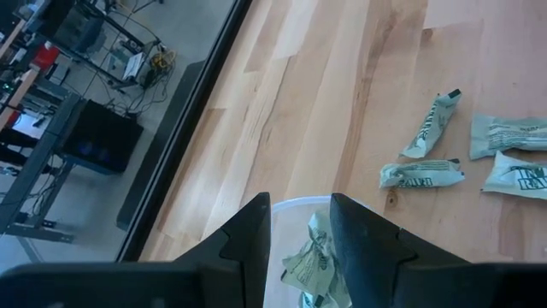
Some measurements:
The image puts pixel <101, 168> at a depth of 2.254 metres.
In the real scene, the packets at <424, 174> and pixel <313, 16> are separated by 0.245 metres, point to point.
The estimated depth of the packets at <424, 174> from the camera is 0.180 metres.
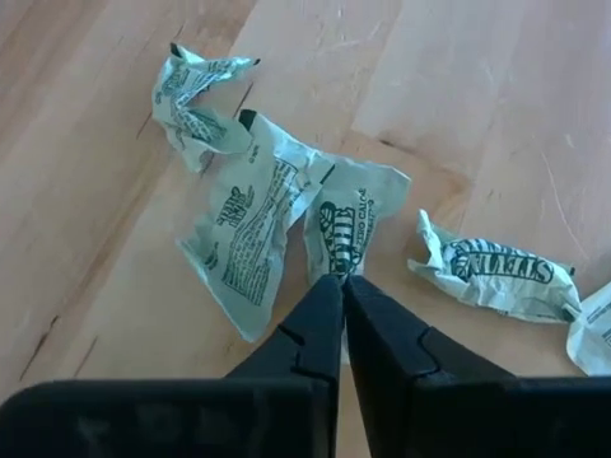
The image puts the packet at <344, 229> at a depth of 0.118 metres.
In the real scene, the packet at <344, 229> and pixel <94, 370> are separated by 0.077 metres, point to point.
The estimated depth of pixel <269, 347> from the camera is 0.068 metres.
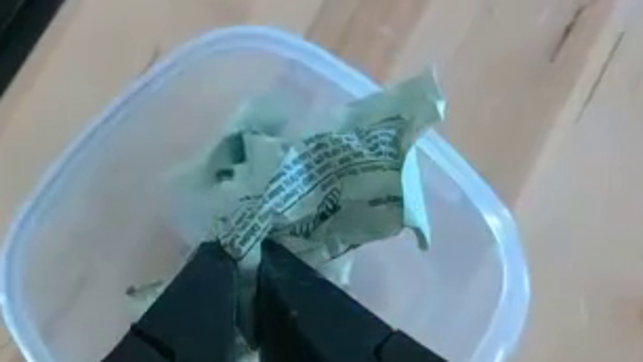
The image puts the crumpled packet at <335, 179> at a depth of 0.118 metres.
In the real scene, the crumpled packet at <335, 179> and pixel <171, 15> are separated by 0.105 metres, point to point.
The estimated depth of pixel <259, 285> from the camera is 0.101 metres.
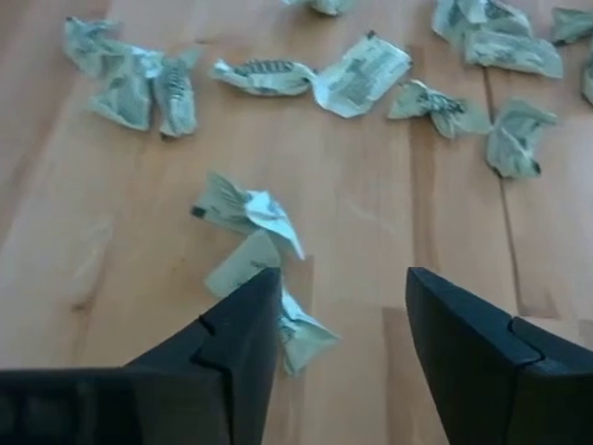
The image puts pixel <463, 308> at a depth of 0.081 metres.
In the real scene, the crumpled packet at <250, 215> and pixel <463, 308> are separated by 0.096 metres, point to point.
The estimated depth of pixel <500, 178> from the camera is 0.192 metres.
